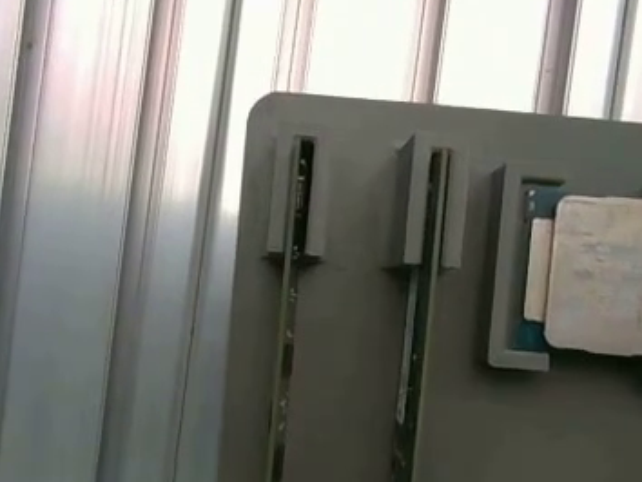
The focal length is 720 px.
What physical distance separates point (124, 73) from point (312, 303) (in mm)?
92

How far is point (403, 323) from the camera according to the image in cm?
21.1

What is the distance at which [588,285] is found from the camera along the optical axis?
0.205 m

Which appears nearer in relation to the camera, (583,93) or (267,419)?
(267,419)

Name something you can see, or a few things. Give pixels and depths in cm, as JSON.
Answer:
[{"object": "square silver processor", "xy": [615, 274], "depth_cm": 20.6}, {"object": "ram", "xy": [283, 356], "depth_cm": 19.5}, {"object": "grey holder tray", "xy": [537, 481], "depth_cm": 21.1}]

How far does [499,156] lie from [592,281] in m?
0.044

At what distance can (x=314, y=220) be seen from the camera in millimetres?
193

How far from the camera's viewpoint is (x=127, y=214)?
0.719 feet

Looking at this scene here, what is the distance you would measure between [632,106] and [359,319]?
107mm

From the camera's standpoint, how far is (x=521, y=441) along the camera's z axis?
0.694 feet

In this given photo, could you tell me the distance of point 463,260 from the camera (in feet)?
0.704

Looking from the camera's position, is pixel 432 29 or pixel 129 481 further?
pixel 432 29

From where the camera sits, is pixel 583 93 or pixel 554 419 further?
pixel 583 93

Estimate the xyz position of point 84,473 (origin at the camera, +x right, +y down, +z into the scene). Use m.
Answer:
(-0.073, 0.072, 0.209)

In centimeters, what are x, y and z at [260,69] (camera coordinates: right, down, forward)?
(-1.9, -5.2, 22.6)

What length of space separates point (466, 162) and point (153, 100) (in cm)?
9.7

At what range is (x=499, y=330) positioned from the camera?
205 mm

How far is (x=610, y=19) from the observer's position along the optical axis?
0.779ft
